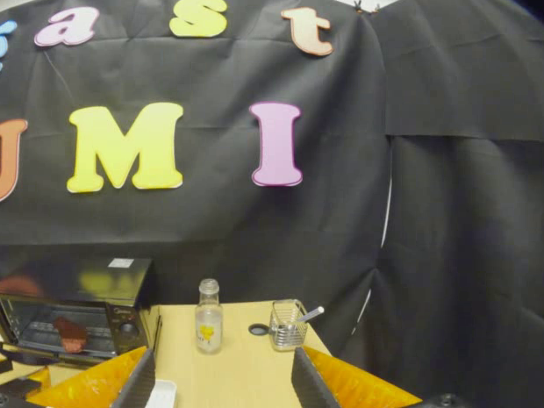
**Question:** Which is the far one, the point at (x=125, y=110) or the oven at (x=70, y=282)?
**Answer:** point at (x=125, y=110)

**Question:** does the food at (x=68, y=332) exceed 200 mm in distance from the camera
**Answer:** yes

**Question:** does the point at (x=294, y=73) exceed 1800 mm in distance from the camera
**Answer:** no

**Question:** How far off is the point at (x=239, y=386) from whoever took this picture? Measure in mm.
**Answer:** 403

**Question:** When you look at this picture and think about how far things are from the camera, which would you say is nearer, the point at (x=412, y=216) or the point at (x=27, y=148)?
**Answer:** point at (x=27, y=148)

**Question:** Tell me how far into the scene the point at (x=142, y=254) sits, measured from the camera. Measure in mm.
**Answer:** 751

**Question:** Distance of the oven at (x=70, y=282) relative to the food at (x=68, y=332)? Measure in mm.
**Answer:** 141

